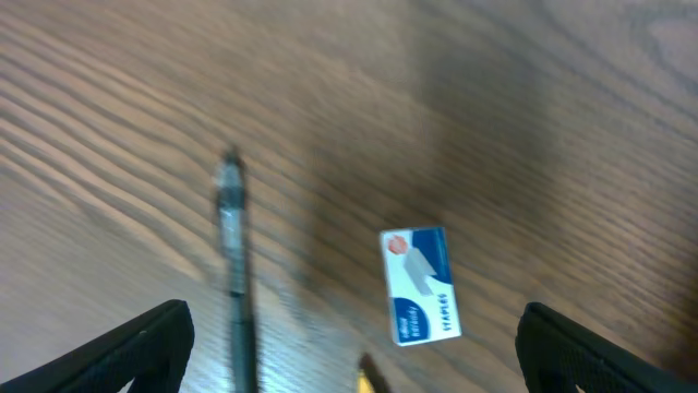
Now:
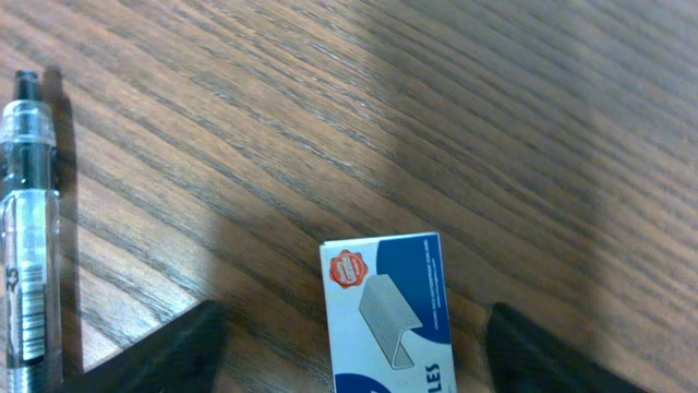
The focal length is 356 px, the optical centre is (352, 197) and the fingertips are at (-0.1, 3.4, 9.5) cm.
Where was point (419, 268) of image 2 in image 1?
[434, 244]
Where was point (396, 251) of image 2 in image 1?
[421, 236]
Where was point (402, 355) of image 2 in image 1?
[426, 288]
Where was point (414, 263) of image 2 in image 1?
[431, 242]
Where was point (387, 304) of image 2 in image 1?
[417, 262]
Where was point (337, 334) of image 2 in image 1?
[393, 278]
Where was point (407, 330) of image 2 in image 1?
[428, 275]
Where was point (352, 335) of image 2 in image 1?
[400, 278]
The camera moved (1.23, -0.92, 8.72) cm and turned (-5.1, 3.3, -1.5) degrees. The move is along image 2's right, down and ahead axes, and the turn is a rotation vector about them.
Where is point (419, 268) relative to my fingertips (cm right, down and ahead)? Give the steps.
In image 1: (434, 244)
Lens distortion: small
Corrected for the turn = (434, 244) rotated by (5.1, -3.3, 1.5) degrees = (411, 214)
Parallax in y = 214 - 268 = -54 px
Pixels from centre = 214 - 197 = 17 px
Depth = (focal length * move down - pixels from centre * move ahead) / parallax = (356 * (-0.92) - 17 * 8.72) / (-54) = (-327.52 - 148.24) / (-54) = -475.76 / (-54) = 8.8 cm
Right of the camera = (x - centre x) * depth / focal length = (419 - 352) * 8.8 / 356 = 1.7 cm
Down from the camera = (y - centre y) * depth / focal length = (268 - 197) * 8.8 / 356 = 1.8 cm
From the fingertips = (right, down, depth) - fingertips = (1.7, 1.8, 8.8) - (-0.1, 3.4, 9.5) = (1.8, -1.6, -0.7) cm
Between the fingers? maybe
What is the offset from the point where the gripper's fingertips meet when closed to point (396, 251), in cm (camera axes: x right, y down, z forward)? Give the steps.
In image 1: (421, 236)
Lens distortion: small
Corrected for the turn = (421, 236) rotated by (5.1, -3.3, 1.5) degrees = (399, 205)
Parallax in y = 205 - 251 = -46 px
Pixels from centre = 205 - 197 = 8 px
Depth = (focal length * move down - pixels from centre * move ahead) / parallax = (356 * (-0.92) - 8 * 8.72) / (-46) = (-327.52 - 69.76) / (-46) = -397.28 / (-46) = 8.6 cm
Right of the camera = (x - centre x) * depth / focal length = (396 - 352) * 8.6 / 356 = 1.1 cm
Down from the camera = (y - centre y) * depth / focal length = (251 - 197) * 8.6 / 356 = 1.3 cm
From the fingertips = (right, down, depth) - fingertips = (1.1, 1.3, 8.6) - (-0.1, 3.4, 9.5) = (1.2, -2.1, -0.9) cm
Between the fingers? no
